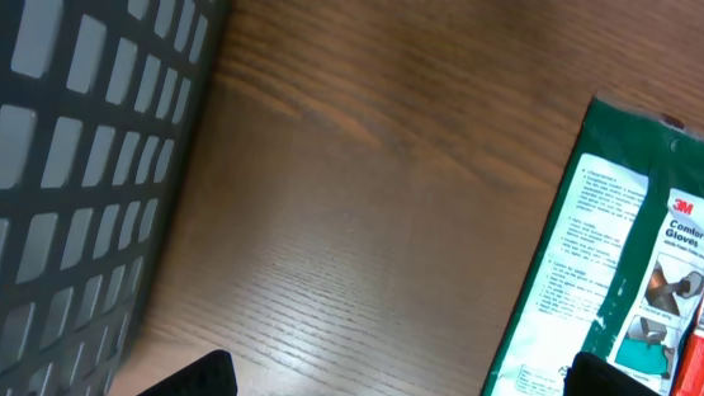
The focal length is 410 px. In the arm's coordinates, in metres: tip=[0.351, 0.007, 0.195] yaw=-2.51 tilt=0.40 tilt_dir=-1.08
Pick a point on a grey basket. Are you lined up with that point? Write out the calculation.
Grey basket: at (99, 65)
Spot straight below the gripper: (379, 257)
Error right in the image ≈ -0.107 m
Error up in the image ≈ 0.089 m
Image right, in the arm's axes = (cos(yaw), sin(yaw)) = (cos(-2.51), sin(-2.51)) = (-0.807, -0.590)
Image up, in the arm's axes = (-sin(yaw), cos(yaw)) = (0.590, -0.807)
Move = error right · image right + error up · image up = -0.107 · (-0.807, -0.590) + 0.089 · (0.590, -0.807) = (0.139, -0.009) m
Target = tip + move = (0.351, 0.007) + (0.139, -0.009) = (0.490, -0.002) m
Length of the move = √(0.139² + (-0.009)²) = 0.139 m
Lined up (within 0.02 m)? 0.139 ≥ 0.02, so no
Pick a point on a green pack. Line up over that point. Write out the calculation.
Green pack: at (652, 196)
Spot straight below the gripper: (379, 257)
Error right in the image ≈ 0.194 m
Error up in the image ≈ 0.047 m
Image right, in the arm's axes = (cos(yaw), sin(yaw)) = (cos(-2.51), sin(-2.51)) = (-0.807, -0.590)
Image up, in the arm's axes = (-sin(yaw), cos(yaw)) = (0.590, -0.807)
Move = error right · image right + error up · image up = 0.194 · (-0.807, -0.590) + 0.047 · (0.590, -0.807) = (-0.129, -0.152) m
Target = tip + move = (0.351, 0.007) + (-0.129, -0.152) = (0.222, -0.145) m
Length of the move = √((-0.129)² + (-0.152)²) = 0.199 m
Already lined up (within 0.02 m)? 0.199 ≥ 0.02, so no
